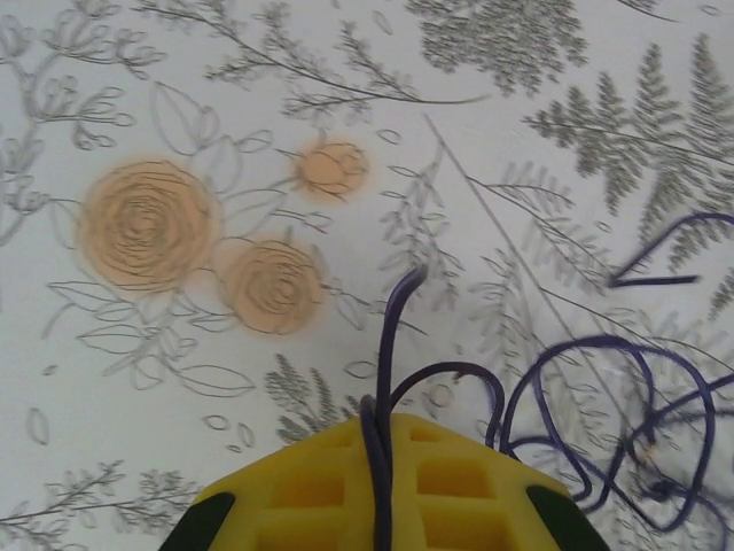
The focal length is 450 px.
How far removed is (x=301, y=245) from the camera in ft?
0.430

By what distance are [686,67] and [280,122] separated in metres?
0.135

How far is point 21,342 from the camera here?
4.81 inches

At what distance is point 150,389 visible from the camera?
4.82 inches

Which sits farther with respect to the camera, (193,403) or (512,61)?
(512,61)

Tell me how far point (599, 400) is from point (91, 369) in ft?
0.474

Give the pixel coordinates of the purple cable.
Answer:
[393,316]

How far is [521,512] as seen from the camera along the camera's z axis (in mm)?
58

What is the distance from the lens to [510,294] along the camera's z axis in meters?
0.132

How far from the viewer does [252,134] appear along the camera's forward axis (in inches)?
5.32

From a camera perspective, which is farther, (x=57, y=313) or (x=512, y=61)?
(x=512, y=61)

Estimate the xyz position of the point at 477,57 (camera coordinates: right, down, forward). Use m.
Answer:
(0.035, -0.071, 0.144)

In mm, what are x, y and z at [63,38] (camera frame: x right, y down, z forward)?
(-95, -73, 136)

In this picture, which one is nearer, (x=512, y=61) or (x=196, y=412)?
(x=196, y=412)

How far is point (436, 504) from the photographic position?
0.198 ft

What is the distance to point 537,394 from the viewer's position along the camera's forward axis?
12.9 cm

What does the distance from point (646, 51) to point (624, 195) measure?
0.052m

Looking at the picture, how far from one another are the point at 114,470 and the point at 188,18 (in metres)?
0.135
